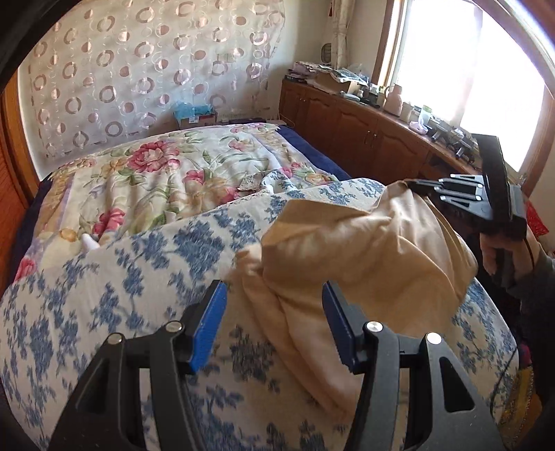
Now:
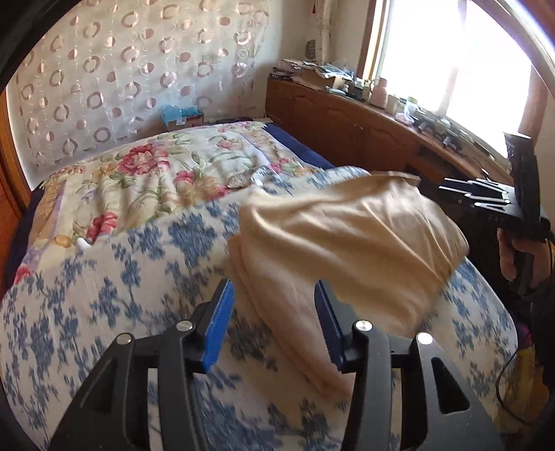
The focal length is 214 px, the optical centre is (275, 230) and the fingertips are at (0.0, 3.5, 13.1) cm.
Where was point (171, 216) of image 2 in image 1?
[177, 223]
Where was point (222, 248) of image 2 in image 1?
[229, 261]
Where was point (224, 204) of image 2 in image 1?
[233, 213]
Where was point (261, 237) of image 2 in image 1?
[270, 250]
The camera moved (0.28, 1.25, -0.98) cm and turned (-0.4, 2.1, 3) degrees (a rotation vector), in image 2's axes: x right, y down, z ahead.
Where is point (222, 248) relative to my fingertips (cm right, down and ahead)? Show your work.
Same point in image 1: (229, 261)
Lens distortion: small
Corrected for the turn = (229, 261) rotated by (0.4, -2.1, -3) degrees = (222, 262)
Disparity in y = 262 - 248 = 14 px
Pixels from centre = 262 - 230 = 32 px
Depth = (focal length · move down - pixels from centre · move ahead) / disparity = (214 · 1.25 - 32 · (-0.98)) / 14 = (267.5 - (-31.36)) / 14 = 298.86 / 14 = 21.3 cm
Right of the camera ≈ -5.5 cm
Down from the camera ≈ 1.9 cm
Offset = (right, down, depth) - fingertips = (-5.5, 1.9, 21.3) - (0.0, 3.5, 13.1) = (-5.5, -1.6, 8.2) cm
Between the fingers? no
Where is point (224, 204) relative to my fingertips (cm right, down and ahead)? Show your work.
Same point in image 1: (233, 213)
Lens distortion: small
Corrected for the turn = (233, 213) rotated by (0.4, -2.1, -3) degrees = (224, 214)
Disparity in y = 214 - 204 = 10 px
Pixels from centre = 214 - 230 = -16 px
Depth = (focal length · move down - pixels from centre · move ahead) / disparity = (214 · 1.25 - (-16) · (-0.98)) / 10 = (267.5 - 15.68) / 10 = 251.82 / 10 = 25.2 cm
Right of the camera ≈ -6.2 cm
Down from the camera ≈ -3.1 cm
Offset = (right, down, depth) - fingertips = (-6.2, -3.1, 25.2) - (0.0, 3.5, 13.1) = (-6.2, -6.6, 12.1) cm
Between the fingers? no
